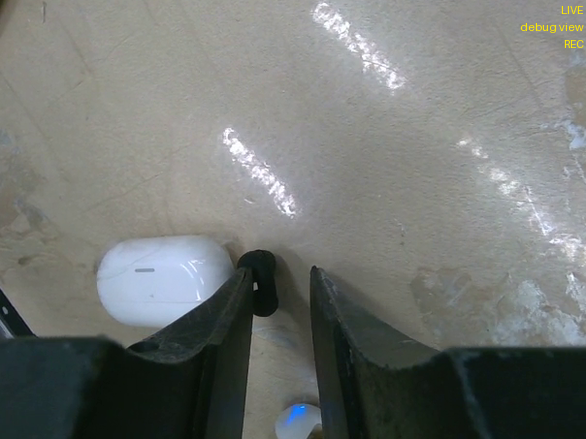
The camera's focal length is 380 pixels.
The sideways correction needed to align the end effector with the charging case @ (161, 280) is 2 inches to the left.
